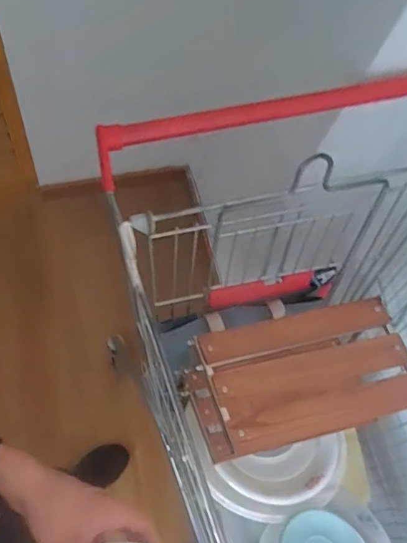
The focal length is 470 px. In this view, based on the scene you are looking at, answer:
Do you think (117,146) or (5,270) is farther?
(5,270)

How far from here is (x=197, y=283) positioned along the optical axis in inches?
30.43

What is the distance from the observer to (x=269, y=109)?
2.203ft

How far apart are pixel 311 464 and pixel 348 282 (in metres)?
0.345

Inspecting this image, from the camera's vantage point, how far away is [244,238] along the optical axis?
0.724 meters

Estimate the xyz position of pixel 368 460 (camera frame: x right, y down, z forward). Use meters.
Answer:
(0.330, 0.392, 1.011)

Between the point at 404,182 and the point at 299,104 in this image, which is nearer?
the point at 299,104

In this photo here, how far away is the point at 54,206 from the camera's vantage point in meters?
1.717

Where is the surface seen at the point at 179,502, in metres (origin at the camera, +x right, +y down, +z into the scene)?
(-0.065, 0.612, 1.203)

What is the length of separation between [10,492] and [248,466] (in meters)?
0.591

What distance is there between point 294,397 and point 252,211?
262 mm

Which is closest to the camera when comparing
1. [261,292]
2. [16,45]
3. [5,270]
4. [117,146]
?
[117,146]

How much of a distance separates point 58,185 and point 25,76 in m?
0.446

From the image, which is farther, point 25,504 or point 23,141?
point 23,141

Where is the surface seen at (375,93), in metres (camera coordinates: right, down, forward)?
(0.222, -0.235, 0.720)

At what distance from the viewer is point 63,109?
134.9 cm

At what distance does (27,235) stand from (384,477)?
142.4 cm

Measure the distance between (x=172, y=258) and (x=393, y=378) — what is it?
35.5 centimetres

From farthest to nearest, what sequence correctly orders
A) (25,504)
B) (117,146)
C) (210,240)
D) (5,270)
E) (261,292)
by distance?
1. (5,270)
2. (261,292)
3. (210,240)
4. (117,146)
5. (25,504)

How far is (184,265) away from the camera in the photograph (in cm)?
73.4

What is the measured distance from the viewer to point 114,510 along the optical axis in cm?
38.1

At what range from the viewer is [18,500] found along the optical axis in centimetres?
35.1

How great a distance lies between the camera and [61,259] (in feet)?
6.198
